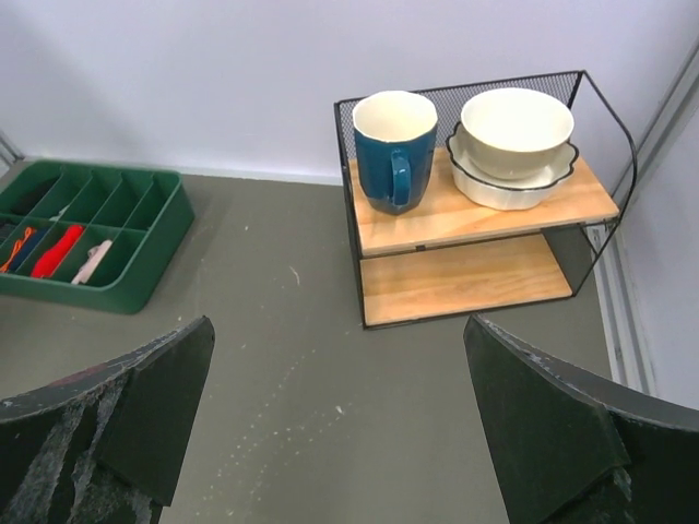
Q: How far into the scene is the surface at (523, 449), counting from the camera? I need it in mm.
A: 101mm
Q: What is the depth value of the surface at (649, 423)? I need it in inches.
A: 2.4in
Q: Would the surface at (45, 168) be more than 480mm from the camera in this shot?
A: Yep
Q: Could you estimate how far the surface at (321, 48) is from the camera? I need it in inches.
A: 24.2in
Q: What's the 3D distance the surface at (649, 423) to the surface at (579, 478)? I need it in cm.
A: 2.3cm
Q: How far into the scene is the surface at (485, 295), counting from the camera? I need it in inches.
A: 23.5in
